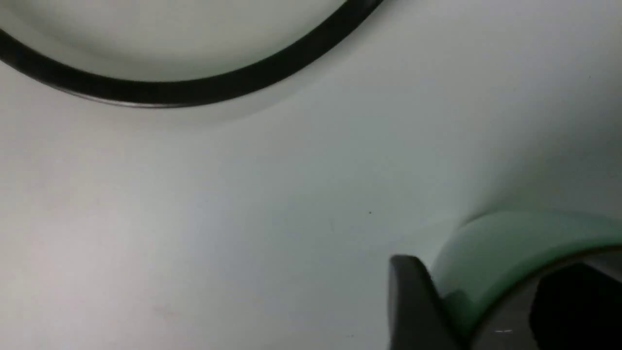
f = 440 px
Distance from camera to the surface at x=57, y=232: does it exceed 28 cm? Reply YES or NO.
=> NO
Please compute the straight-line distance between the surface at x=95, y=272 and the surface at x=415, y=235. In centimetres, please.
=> 12.9 cm
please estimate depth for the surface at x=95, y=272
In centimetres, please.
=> 17.9 cm
